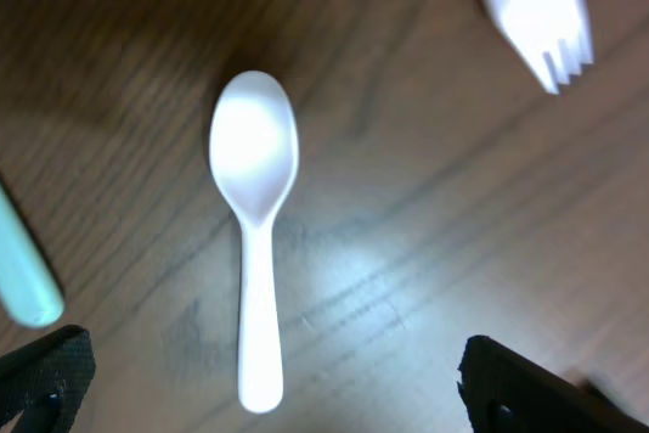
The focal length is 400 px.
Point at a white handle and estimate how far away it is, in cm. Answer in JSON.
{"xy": [259, 356], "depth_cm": 18.2}
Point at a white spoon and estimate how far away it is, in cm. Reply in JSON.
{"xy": [254, 139], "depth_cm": 14.4}
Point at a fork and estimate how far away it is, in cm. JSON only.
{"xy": [542, 24], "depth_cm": 14.2}
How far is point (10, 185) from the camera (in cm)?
15.0
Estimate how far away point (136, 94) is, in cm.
14.2
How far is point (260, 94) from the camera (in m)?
0.140
